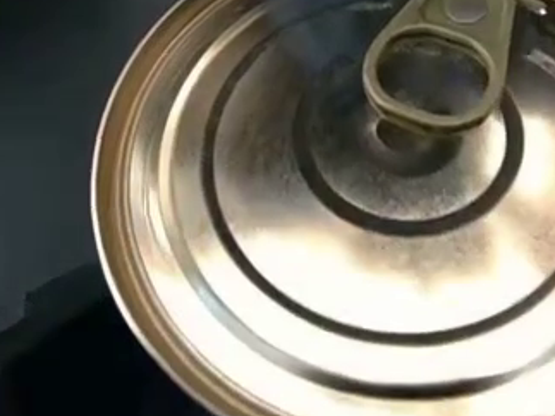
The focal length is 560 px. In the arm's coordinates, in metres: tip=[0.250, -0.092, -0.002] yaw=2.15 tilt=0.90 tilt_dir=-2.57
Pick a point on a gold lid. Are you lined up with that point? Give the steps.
Gold lid: pixel (413, 188)
Spot straight below the gripper: (391, 248)
Gap right in the picture ≈ 0.001 m
Gap up in the picture ≈ -0.003 m
Picture right, in the arm's axes = (cos(yaw), sin(yaw)) = (cos(2.15), sin(2.15)) = (-0.547, 0.837)
Picture up, in the arm's axes = (-sin(yaw), cos(yaw)) = (-0.837, -0.547)
Move = gap right * picture right + gap up * picture up = 0.001 * (-0.547, 0.837) + (-0.003) * (-0.837, -0.547) = (0.002, 0.002) m
Goal = tip + move = (0.250, -0.092) + (0.002, 0.002) = (0.252, -0.090) m
Length of the move = sqrt(0.002^2 + 0.002^2) = 0.003 m
Lined up (within 0.02 m)? 0.003 < 0.02, so yes
